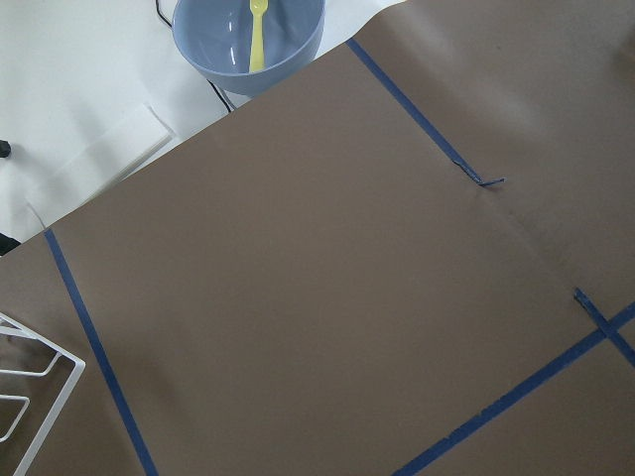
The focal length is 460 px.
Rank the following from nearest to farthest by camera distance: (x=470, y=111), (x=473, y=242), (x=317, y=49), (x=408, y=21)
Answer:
(x=473, y=242) < (x=470, y=111) < (x=408, y=21) < (x=317, y=49)

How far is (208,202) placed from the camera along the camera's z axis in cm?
48.3

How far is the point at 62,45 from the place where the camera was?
710mm

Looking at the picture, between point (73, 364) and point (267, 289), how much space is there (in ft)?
0.658

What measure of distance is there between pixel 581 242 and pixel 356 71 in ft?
0.940

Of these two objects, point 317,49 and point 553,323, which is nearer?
point 553,323

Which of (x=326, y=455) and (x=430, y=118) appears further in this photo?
(x=430, y=118)

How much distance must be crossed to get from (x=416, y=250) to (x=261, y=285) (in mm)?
151

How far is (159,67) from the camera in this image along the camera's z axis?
0.669 meters

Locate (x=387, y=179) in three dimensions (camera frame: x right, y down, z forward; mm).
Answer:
(70, -61, 463)

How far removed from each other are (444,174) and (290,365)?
0.777ft

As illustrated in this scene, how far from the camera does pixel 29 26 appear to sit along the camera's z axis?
28.85 inches

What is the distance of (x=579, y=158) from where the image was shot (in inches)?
17.40

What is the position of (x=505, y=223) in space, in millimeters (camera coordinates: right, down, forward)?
(175, -16, 432)

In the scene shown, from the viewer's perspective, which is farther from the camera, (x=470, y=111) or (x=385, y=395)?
(x=470, y=111)

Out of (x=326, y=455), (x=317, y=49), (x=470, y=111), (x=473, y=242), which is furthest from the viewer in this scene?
(x=317, y=49)

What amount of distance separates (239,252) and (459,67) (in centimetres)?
30.3

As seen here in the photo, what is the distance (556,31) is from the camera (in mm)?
491

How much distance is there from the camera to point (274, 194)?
0.475 meters

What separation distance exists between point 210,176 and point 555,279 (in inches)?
13.81

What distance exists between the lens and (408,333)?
41.2 cm

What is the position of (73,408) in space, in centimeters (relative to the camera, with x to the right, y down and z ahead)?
(-23.0, 15.8, 43.3)

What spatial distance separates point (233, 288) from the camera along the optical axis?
449 millimetres
